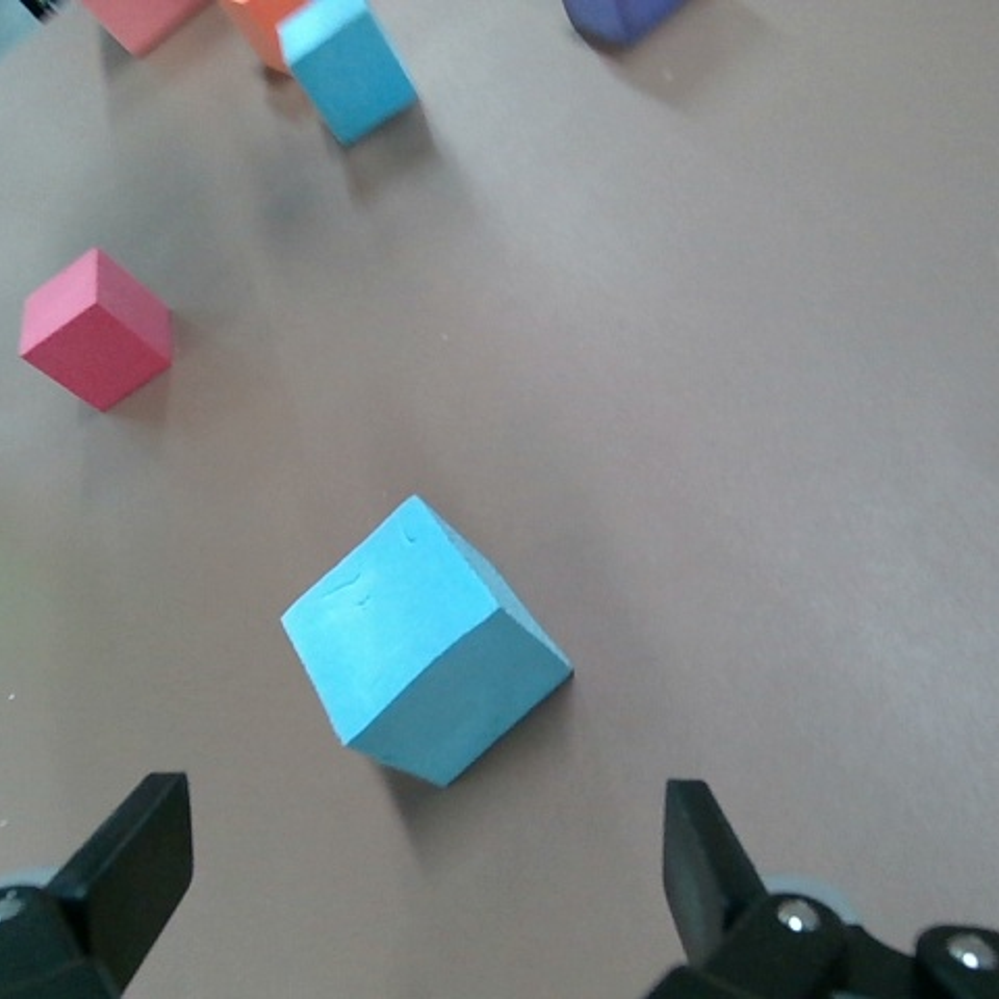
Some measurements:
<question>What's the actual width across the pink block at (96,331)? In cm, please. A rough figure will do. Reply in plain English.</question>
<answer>The breadth of the pink block at (96,331) is about 8 cm.</answer>
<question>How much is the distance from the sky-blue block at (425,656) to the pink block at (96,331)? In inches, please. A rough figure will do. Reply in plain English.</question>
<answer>The estimated distance from the pink block at (96,331) to the sky-blue block at (425,656) is 14 in.</answer>
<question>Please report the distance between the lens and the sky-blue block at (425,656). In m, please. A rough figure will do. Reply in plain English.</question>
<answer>The depth of the sky-blue block at (425,656) is 0.24 m.</answer>
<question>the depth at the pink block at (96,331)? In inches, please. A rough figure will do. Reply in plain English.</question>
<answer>Relative to the camera, the pink block at (96,331) sits at a depth of 18 in.</answer>
